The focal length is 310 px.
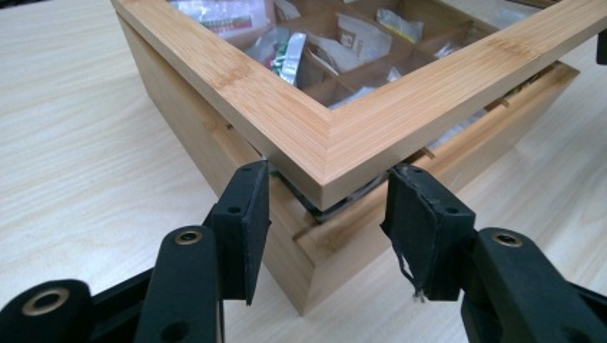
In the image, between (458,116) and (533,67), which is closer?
(458,116)

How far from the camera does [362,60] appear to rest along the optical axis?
0.710 ft

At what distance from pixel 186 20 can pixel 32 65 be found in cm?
23.1

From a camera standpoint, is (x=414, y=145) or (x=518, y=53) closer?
(x=414, y=145)

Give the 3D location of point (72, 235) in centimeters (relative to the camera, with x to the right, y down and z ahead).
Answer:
(-14.3, 3.9, 19.1)

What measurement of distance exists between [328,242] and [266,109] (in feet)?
0.178

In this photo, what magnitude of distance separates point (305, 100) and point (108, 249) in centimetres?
16.1

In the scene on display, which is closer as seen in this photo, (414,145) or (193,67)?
(414,145)

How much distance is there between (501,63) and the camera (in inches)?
5.06

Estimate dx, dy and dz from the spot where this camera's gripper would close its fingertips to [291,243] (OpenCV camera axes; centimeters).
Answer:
(-1.4, 2.1, 1.0)

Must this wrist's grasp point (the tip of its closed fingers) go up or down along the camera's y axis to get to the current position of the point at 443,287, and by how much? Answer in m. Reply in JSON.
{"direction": "down", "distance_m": 0.021}

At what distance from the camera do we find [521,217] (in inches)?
8.63

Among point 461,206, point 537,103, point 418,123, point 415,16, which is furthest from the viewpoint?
point 415,16

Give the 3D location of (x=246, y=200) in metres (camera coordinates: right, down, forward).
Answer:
(-0.014, 0.007, 0.078)

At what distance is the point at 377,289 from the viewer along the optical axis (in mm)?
182

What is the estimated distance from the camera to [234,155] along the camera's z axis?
0.132m

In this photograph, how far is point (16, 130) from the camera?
0.788 feet

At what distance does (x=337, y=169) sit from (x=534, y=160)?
25.0 cm

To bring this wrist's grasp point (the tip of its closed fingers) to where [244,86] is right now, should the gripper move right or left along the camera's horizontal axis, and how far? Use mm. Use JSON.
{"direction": "left", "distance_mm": 31}

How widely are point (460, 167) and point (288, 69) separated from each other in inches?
4.52

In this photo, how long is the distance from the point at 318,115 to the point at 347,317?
12.4cm

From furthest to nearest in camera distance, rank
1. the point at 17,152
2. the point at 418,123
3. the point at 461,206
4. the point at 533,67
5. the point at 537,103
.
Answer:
the point at 17,152
the point at 537,103
the point at 533,67
the point at 418,123
the point at 461,206

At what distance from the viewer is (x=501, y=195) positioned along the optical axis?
9.08 inches

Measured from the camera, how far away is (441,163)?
0.473ft

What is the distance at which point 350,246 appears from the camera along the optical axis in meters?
0.125

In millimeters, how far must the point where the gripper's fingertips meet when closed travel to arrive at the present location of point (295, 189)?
13

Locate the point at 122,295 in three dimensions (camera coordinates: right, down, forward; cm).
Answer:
(-3.6, 2.5, 6.2)
